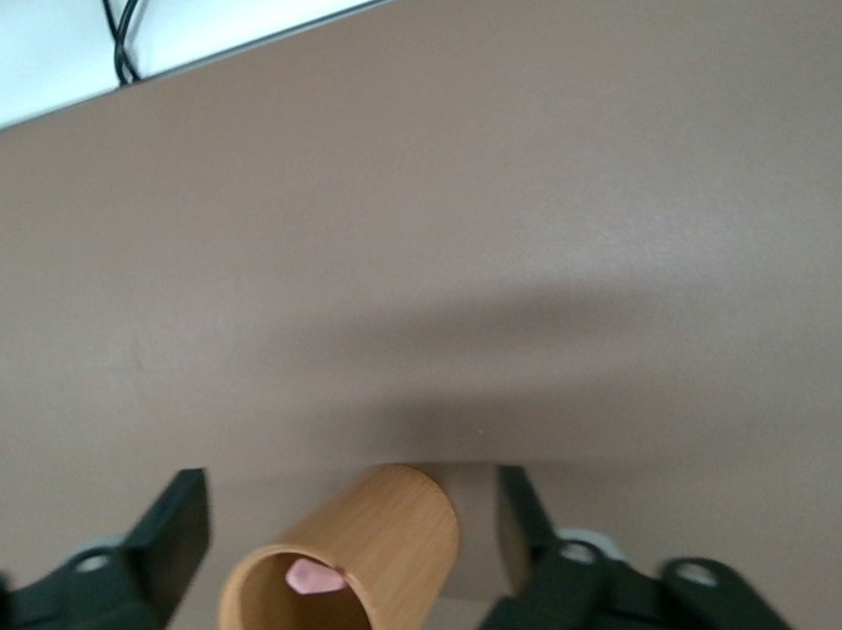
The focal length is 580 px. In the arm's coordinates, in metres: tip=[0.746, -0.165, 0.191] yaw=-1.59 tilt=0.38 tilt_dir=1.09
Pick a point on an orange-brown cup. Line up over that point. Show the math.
Orange-brown cup: pixel (356, 557)
Spot straight below the gripper: (479, 388)
Offset right in the image ≈ -0.033 m
Offset up in the image ≈ -0.058 m
Image right, in the arm's axes = (cos(yaw), sin(yaw)) = (cos(-1.59), sin(-1.59)) = (-0.019, -1.000)
Image up, in the arm's axes = (-sin(yaw), cos(yaw)) = (1.000, -0.019)
Move = offset right * image right + offset up * image up = -0.033 * (-0.019, -1.000) + (-0.058) * (1.000, -0.019) = (-0.057, 0.034) m
New position = tip + move = (0.746, -0.165) + (-0.057, 0.034) = (0.689, -0.131) m
Length of the move = sqrt((-0.057)^2 + 0.034^2) = 0.066 m
Lined up to begin with (within 0.02 m)? 0.066 >= 0.02, so no
